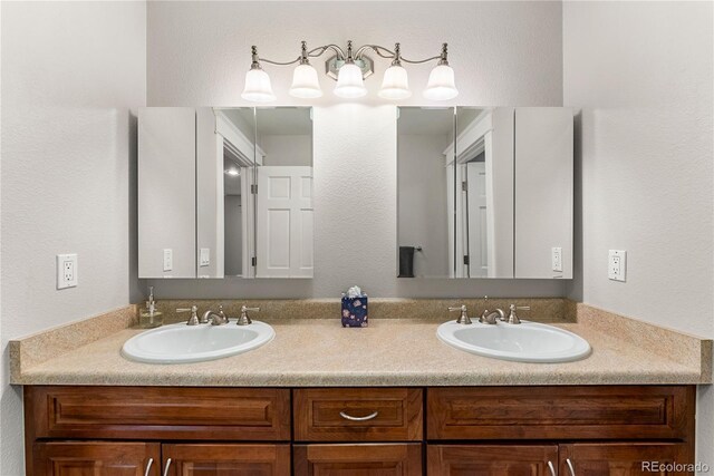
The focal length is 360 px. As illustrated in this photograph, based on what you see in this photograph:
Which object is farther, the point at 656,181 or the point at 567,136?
the point at 567,136

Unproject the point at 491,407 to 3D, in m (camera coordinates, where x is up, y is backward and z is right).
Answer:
(-0.49, -1.02, 0.39)

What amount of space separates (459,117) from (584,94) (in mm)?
514

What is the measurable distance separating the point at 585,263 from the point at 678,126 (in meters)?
0.63

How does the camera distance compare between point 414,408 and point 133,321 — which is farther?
point 133,321

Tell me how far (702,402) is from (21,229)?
2001 millimetres

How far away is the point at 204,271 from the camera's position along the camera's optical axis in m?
1.56

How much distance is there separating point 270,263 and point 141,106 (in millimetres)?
912

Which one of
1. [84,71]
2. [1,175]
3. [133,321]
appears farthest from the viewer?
[133,321]

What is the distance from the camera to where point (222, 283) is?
1646 mm

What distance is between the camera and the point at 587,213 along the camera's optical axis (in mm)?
1491

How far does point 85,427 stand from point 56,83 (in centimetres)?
107

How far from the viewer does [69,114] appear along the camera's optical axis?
1.20 metres

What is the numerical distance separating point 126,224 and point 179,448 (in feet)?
3.07

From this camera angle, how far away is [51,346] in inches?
43.7

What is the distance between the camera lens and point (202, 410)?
1025 millimetres

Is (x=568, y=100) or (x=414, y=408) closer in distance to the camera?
(x=414, y=408)

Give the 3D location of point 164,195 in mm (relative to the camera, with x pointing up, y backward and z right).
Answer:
(184, -1543, -834)

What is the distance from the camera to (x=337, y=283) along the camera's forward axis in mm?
1631

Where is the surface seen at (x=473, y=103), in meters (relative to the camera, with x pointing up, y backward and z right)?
(0.61, -1.62, 0.53)

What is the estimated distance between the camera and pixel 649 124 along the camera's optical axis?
1.14 metres

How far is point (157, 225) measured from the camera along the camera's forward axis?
5.06ft

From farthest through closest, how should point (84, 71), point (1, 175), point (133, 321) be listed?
point (133, 321) → point (84, 71) → point (1, 175)
